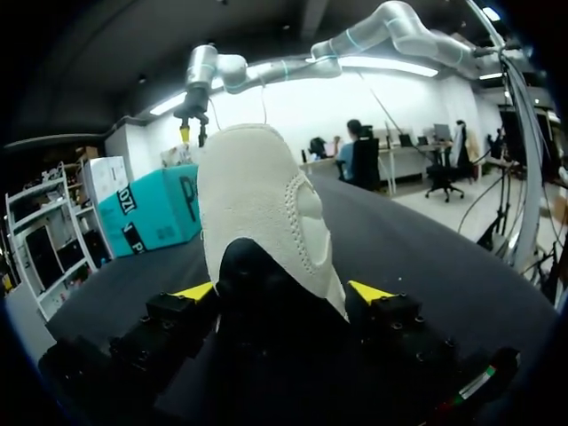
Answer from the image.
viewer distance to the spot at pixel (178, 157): 3071mm
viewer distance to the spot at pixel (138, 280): 219mm
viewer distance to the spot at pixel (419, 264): 131mm
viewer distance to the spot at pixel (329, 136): 3043mm
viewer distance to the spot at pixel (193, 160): 2983mm
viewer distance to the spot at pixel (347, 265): 165mm
